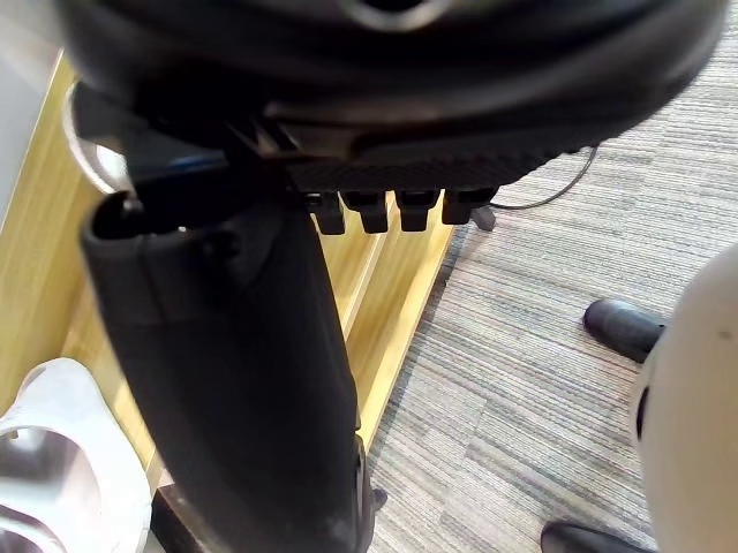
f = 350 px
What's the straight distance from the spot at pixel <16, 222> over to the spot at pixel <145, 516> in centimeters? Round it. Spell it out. twenty-seven centimetres
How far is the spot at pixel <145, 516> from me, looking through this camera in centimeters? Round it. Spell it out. twenty-three centimetres
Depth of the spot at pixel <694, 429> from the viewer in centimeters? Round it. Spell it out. sixteen centimetres
